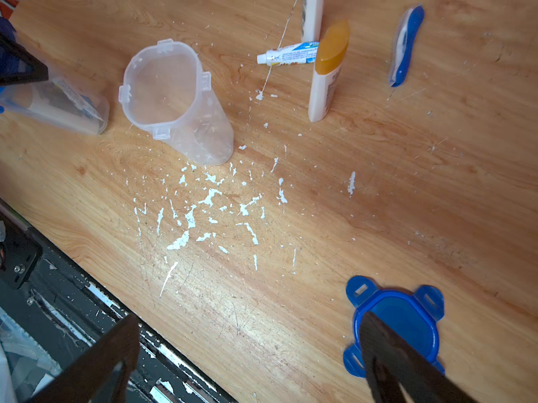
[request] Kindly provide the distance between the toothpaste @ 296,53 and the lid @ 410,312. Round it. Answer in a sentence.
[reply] The straight-line distance between the toothpaste @ 296,53 and the lid @ 410,312 is 33 centimeters.
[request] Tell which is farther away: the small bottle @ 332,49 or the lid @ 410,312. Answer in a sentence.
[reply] Of the small bottle @ 332,49 and the lid @ 410,312, the more remote from the camera is the lid.
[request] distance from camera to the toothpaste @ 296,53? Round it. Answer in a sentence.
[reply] The range from the camera to the toothpaste @ 296,53 is 32 centimeters.
